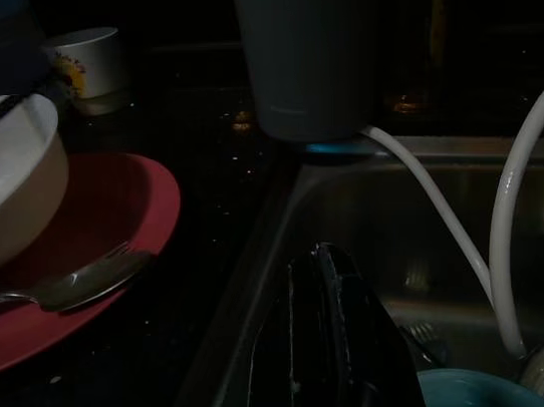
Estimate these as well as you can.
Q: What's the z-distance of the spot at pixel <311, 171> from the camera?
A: 36.4 centimetres
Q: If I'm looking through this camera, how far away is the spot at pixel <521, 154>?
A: 21.3 centimetres
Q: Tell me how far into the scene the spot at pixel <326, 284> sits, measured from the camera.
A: 8.3 centimetres
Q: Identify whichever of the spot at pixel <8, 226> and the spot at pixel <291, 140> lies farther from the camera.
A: the spot at pixel <291, 140>
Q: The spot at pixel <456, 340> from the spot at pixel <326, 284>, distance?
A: 37.1 centimetres
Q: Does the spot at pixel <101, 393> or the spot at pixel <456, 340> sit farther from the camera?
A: the spot at pixel <456, 340>
